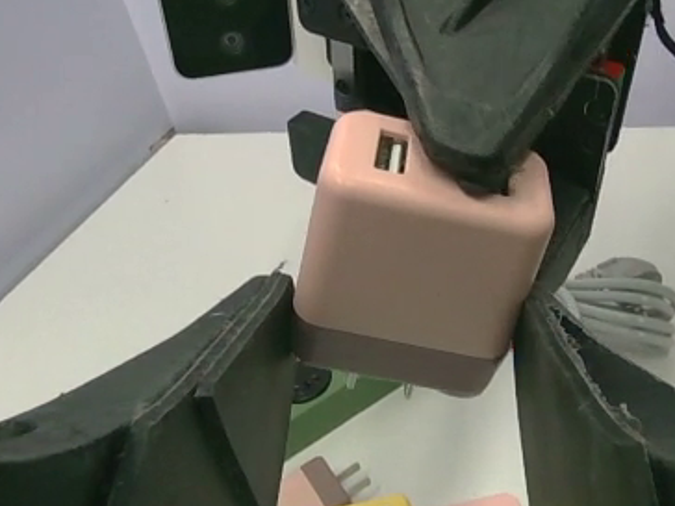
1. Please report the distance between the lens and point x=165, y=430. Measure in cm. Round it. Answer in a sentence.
Relative to the camera, point x=165, y=430 sits at a depth of 8cm.
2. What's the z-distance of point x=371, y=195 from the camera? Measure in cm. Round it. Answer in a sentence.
The scene depth at point x=371, y=195 is 11cm.
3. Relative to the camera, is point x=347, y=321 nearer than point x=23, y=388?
Yes
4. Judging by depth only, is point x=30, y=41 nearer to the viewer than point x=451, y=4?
No
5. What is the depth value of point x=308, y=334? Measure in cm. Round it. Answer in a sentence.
The depth of point x=308, y=334 is 14cm.
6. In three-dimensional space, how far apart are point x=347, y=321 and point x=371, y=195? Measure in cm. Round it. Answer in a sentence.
In the real scene, point x=347, y=321 and point x=371, y=195 are separated by 3cm, point to point.
